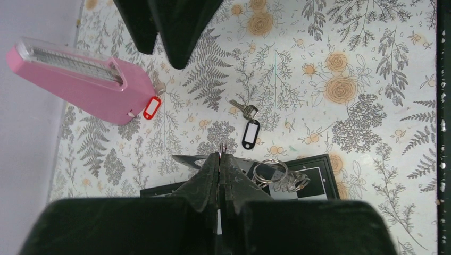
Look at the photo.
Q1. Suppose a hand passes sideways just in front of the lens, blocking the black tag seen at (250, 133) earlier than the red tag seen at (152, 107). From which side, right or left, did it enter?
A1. Right.

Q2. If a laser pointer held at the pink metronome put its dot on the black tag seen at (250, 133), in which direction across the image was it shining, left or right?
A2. Right.

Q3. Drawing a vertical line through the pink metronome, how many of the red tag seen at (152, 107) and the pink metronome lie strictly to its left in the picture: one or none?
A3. None.

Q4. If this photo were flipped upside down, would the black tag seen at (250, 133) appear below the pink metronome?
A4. No.

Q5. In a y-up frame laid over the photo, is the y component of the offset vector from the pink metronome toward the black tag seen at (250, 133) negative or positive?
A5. Negative.

